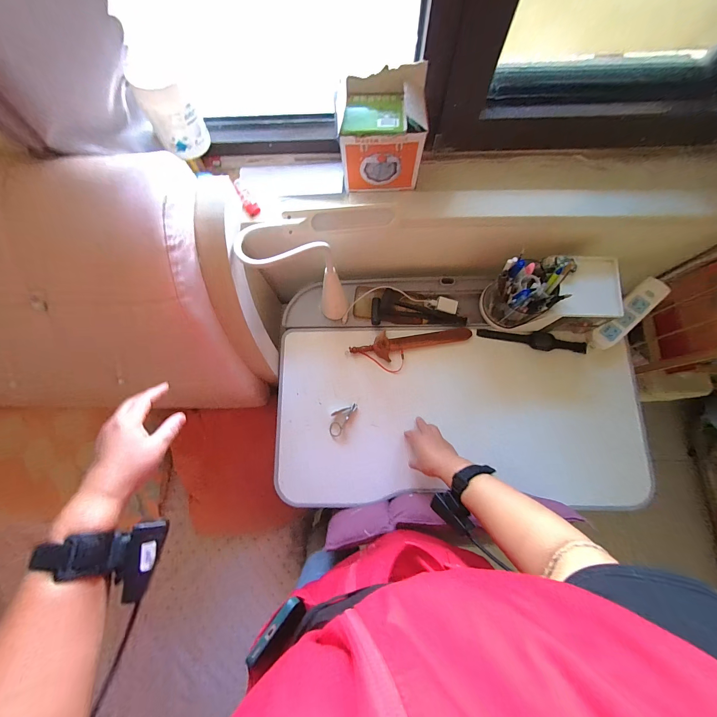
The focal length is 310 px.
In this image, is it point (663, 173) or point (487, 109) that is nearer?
point (487, 109)

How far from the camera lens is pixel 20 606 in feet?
0.849

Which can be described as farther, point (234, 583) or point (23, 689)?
point (234, 583)

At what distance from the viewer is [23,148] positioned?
40.3 cm

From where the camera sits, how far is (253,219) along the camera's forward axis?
61.1cm

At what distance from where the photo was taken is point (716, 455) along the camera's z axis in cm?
116.8

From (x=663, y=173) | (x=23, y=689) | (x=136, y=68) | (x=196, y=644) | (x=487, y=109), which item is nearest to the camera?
(x=23, y=689)

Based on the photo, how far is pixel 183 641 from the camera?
79.7 cm

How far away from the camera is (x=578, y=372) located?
70.9 cm

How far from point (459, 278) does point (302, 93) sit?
483 mm

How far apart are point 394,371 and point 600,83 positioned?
2.085 feet

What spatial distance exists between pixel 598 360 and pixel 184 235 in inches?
32.61

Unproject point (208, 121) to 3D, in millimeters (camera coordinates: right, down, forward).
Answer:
(-282, -445, 587)

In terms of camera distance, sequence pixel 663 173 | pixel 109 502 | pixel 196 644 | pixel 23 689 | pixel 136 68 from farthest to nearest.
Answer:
pixel 196 644 → pixel 663 173 → pixel 136 68 → pixel 109 502 → pixel 23 689

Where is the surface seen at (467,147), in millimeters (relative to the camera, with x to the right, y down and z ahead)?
(206, -399, 589)

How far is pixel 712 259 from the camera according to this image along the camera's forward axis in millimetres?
656

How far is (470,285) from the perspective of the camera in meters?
0.731

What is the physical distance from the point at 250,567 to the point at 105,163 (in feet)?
2.960

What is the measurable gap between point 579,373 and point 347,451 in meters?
0.552

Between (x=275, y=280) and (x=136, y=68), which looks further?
(x=275, y=280)

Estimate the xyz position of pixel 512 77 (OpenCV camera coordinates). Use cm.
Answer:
(25.8, -47.3, 52.5)

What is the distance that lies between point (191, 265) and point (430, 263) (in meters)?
0.507

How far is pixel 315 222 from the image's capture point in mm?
540
